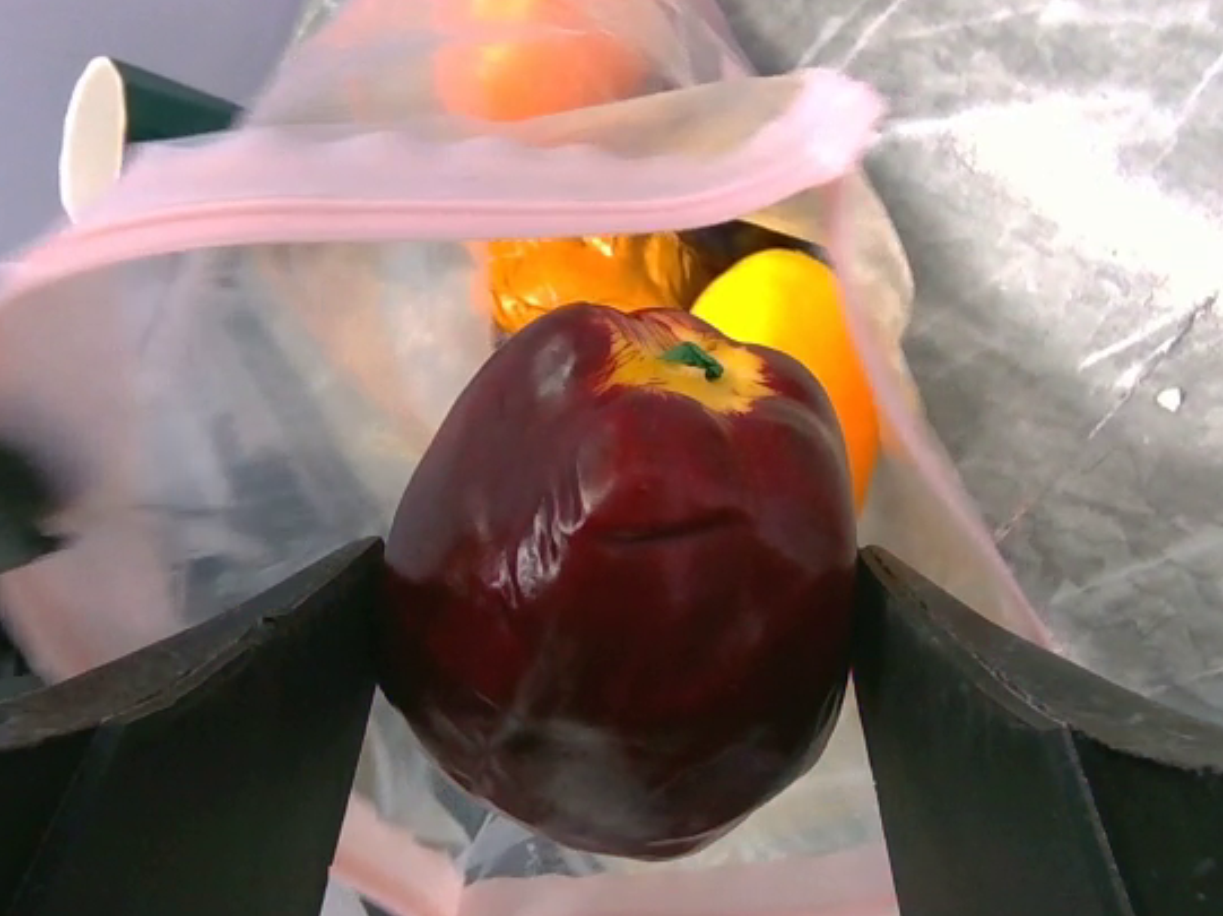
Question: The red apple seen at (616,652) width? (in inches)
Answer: 2.5 inches.

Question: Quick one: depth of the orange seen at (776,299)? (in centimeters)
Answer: 21.9 centimeters.

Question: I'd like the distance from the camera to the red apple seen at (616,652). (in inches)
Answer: 4.1 inches.

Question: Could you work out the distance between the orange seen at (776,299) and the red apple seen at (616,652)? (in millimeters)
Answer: 134 millimeters.

